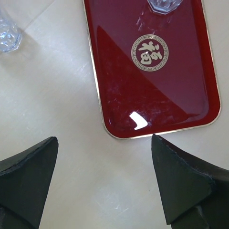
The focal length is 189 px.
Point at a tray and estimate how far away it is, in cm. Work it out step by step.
Position in the image: (171, 90)
Edges: (94, 71), (211, 52)
Size in the image = sqrt((211 - 94)**2 + (71 - 52)**2) = 119 px
Real size ~ 16.8 cm
Distance from the camera = focal length * real size / size in the image = 189 * 16.8 / 119 = 26.7 cm
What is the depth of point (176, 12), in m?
0.28
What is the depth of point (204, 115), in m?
0.27
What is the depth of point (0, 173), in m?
0.08
